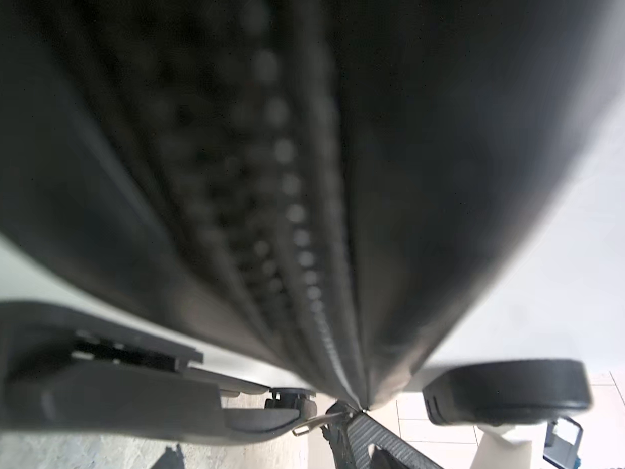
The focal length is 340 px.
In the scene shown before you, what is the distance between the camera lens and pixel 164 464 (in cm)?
7.5

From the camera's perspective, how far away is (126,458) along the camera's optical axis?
5.67 inches

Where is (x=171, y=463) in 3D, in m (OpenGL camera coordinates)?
(-0.035, -0.053, -0.076)

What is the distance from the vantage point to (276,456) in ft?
1.26

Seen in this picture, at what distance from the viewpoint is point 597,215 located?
0.05 metres

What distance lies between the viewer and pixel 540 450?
20.4 centimetres

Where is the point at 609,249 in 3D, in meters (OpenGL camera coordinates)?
(0.046, -0.003, -0.059)

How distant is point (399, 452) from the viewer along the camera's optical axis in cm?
20.0

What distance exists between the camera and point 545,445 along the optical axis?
0.689 feet

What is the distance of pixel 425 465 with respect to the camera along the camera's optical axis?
19.6 cm
